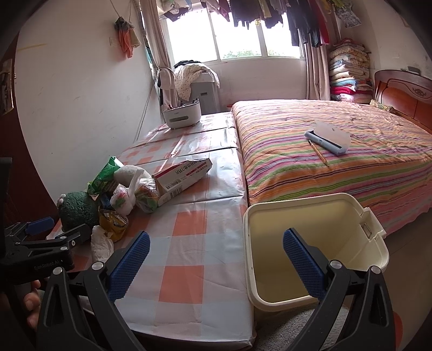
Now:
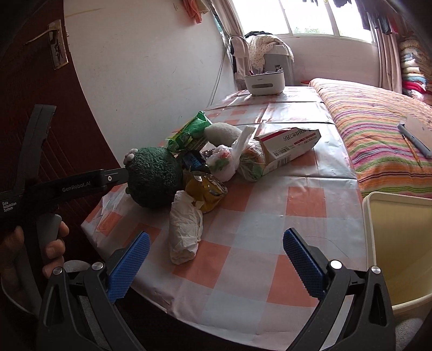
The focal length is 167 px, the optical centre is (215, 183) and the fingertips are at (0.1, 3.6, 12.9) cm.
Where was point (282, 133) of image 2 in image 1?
[174, 168]
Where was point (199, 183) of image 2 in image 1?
[106, 219]
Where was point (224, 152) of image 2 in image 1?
[121, 193]
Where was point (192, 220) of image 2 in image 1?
[105, 246]
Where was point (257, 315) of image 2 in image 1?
[152, 311]
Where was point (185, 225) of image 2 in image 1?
[100, 250]
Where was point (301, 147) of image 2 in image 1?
[192, 177]
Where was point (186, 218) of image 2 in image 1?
[100, 245]
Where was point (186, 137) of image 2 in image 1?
[99, 181]
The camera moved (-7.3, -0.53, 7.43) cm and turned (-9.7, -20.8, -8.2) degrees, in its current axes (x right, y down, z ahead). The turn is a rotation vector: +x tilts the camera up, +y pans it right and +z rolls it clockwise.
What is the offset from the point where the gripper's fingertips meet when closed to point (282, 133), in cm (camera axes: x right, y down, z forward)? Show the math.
Match in image 1: (174, 168)
Lens distortion: too large to triangulate
Depth: about 27.9 cm
Right of the camera: about 12.3 cm
Down from the camera: about -9.3 cm
From the fingertips = (right, down, depth) - fingertips = (12.3, -9.3, 27.9) - (0.1, 3.6, 12.9) = (12.2, -12.9, 15.0) cm
Between the fingers? no
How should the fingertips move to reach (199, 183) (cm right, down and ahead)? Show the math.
Match in image 1: (106, 219)
Lens distortion: too large to triangulate
Depth: about 21.9 cm
Right of the camera = (x - centre x) * depth / focal length = (199 - 215) * 21.9 / 167 = -2.1 cm
Down from the camera = (y - centre y) * depth / focal length = (183 - 183) * 21.9 / 167 = 0.0 cm
From the fingertips = (right, down, depth) - fingertips = (-2.1, 0.0, 21.9) - (0.1, 3.6, 12.9) = (-2.2, -3.6, 9.0) cm
Between the fingers? no
